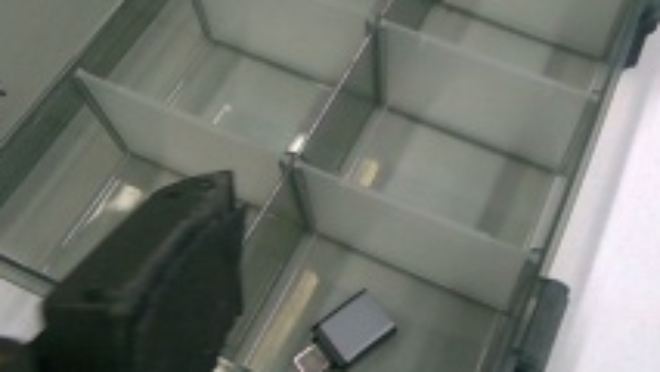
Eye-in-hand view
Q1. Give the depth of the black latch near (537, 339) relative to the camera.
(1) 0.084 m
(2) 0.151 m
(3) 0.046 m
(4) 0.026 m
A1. (2)

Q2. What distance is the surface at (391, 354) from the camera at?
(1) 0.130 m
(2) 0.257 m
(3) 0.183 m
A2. (3)

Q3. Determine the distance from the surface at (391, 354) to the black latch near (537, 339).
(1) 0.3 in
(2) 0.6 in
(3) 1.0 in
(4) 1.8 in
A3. (4)

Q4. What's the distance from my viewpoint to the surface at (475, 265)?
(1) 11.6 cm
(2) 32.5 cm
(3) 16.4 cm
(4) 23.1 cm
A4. (3)

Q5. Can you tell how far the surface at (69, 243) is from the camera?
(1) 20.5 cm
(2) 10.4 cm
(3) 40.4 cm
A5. (1)

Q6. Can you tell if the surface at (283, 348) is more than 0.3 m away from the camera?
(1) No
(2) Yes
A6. (1)

